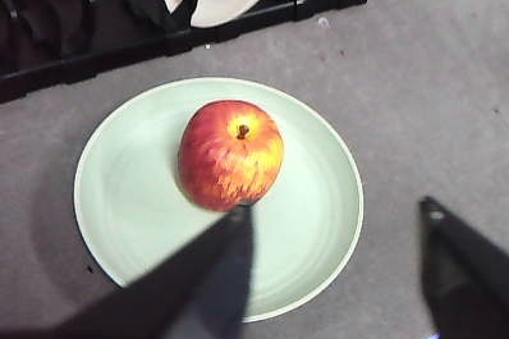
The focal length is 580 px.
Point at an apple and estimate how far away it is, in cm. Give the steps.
Pixel: (232, 150)
Edge pixels: (178, 155), (283, 155)
Size in pixels = 283 - 178 = 105 px
Real size ≈ 7.1 cm
Distance from the camera = focal length · real size / size in pixels = 580 · 7.1 / 105 = 39.2 cm
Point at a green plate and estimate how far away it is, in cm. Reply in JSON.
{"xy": [136, 214], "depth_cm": 39.9}
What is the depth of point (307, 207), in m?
0.436
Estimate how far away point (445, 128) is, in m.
0.540
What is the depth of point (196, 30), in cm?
50.4
